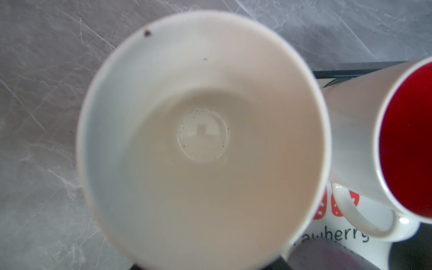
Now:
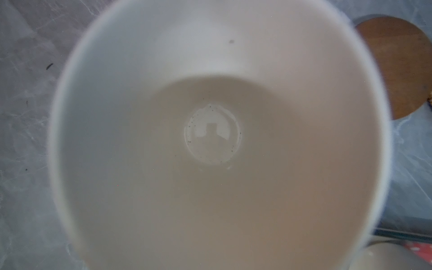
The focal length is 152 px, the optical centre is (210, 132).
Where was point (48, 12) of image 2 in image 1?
out of view
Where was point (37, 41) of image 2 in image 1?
out of view
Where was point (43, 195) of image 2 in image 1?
out of view
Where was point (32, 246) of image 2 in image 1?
out of view
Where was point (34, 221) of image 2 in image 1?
out of view
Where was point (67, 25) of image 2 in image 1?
out of view
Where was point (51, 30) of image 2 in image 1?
out of view
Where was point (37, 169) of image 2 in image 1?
out of view
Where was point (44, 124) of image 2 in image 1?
out of view
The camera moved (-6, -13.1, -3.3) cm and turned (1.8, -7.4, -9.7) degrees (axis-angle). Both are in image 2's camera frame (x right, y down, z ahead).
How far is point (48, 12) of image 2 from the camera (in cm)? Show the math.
In image 1: out of view, so can't triangulate
Depth ~ 21.3 cm
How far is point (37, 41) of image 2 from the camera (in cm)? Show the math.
In image 1: out of view, so can't triangulate
Depth ~ 21.4 cm
